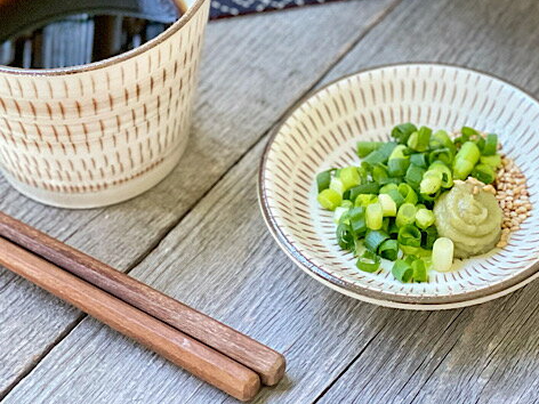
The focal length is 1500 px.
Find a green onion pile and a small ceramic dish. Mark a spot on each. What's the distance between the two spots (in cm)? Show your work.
Green onion pile: at (403, 195), depth ≈ 47.0 cm
Small ceramic dish: at (433, 108), depth ≈ 51.3 cm
Offset across the image ≈ 2.9 cm
Depth offset = 51.3 - 47.0 = 4.3 cm
Total distance = sqrt(offset across the image^2 + depth offset^2) = sqrt(2.9^2 + 4.3^2) = 5.2 cm
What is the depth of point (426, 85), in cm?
51.3
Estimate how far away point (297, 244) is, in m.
0.452
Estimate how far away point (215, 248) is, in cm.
48.7
